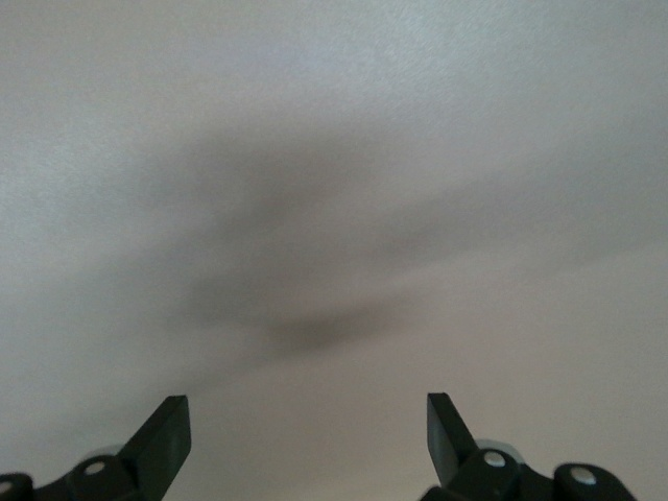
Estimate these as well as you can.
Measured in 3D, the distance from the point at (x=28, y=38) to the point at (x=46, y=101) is 2.9 cm.
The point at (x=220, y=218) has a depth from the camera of 23.2 cm.
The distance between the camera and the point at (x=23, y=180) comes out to 22.5 cm.
